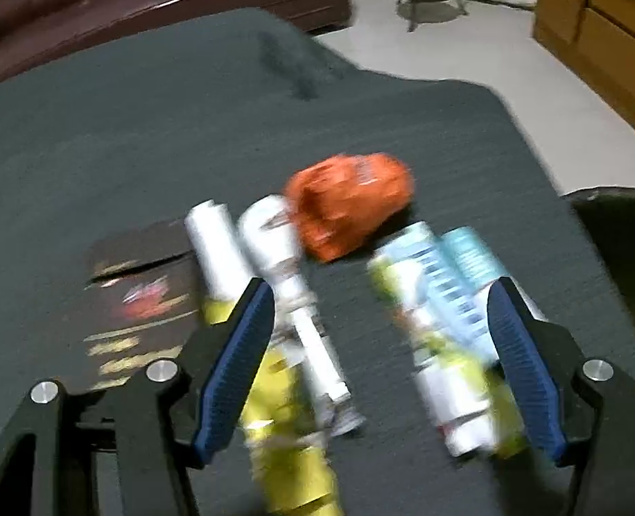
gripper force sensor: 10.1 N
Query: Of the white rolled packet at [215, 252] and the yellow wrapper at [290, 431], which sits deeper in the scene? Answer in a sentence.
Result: The white rolled packet sits farther back.
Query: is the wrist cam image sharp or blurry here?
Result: It's blurry, and the print on the packets is hard to read.
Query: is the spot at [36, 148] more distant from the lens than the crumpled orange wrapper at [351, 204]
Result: yep
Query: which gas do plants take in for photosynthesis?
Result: carbon dioxide
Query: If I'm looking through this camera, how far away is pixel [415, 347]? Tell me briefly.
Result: Roughly 170 mm from the viewpoint.
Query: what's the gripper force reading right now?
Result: 10.1 N
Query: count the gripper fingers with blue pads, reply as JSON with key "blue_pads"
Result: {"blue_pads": 2}
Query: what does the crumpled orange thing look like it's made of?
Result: It looks like thin crinkled plastic or foil.
